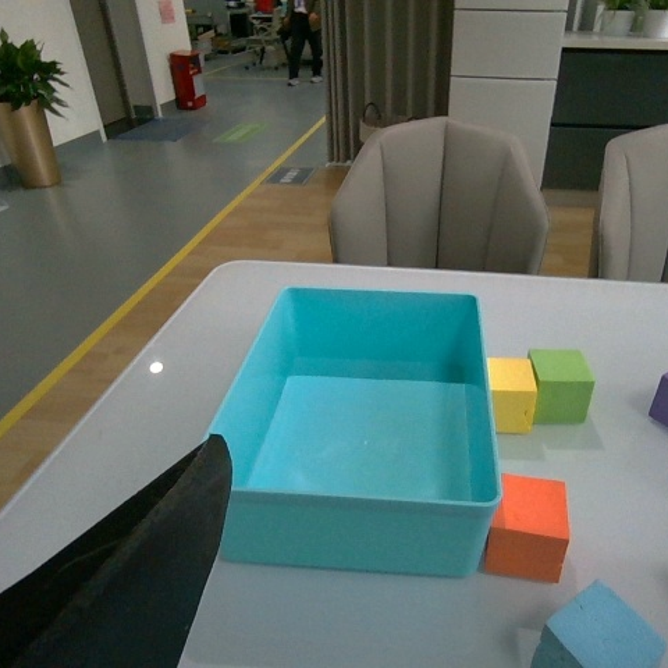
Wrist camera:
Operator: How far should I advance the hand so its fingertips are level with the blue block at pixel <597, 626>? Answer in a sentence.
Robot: Only counting the approach direction, the blue block at pixel <597, 626> is forward of the fingertip plane by 142 millimetres.
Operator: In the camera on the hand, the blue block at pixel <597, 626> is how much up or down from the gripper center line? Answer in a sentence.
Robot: In the end effector frame, the vertical misalignment between the approach axis and the blue block at pixel <597, 626> is 274 millimetres down.
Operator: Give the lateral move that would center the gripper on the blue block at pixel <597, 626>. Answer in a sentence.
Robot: The sideways correction needed to align the end effector with the blue block at pixel <597, 626> is 123 millimetres right.
